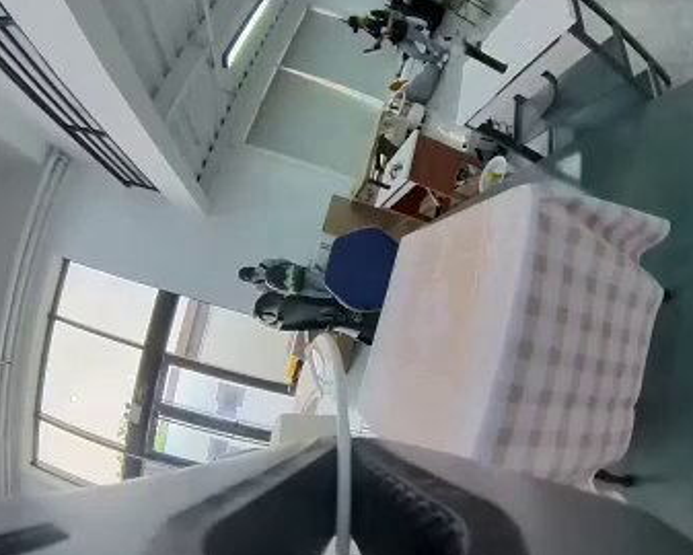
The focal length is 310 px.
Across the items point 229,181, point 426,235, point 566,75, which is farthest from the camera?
point 229,181

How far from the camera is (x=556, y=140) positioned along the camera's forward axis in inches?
51.33

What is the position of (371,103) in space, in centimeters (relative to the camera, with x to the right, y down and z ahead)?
(40.6, -289.5, 477.6)

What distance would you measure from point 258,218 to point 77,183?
2.775m

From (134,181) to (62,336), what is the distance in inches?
96.20

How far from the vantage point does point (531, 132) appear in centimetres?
124.6

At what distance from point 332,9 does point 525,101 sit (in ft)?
16.852

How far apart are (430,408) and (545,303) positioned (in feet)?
0.979

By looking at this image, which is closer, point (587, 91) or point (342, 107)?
point (587, 91)

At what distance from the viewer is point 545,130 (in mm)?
1174

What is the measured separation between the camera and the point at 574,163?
3.696 feet

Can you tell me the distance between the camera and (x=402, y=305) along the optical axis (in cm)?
89.6

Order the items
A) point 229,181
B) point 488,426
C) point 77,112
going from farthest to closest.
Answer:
1. point 229,181
2. point 77,112
3. point 488,426

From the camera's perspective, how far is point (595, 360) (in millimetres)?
469

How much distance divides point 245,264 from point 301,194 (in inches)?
49.42

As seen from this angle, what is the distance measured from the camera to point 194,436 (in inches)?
152.28

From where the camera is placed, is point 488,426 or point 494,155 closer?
point 488,426

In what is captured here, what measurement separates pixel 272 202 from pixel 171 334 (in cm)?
232.3

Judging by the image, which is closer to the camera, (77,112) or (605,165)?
(605,165)

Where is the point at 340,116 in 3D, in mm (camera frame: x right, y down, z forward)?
(-101, -2572, 4627)

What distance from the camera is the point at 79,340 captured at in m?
3.575

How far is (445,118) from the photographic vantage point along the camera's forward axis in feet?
11.551

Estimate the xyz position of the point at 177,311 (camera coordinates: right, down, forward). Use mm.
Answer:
(-2358, 473, 4037)
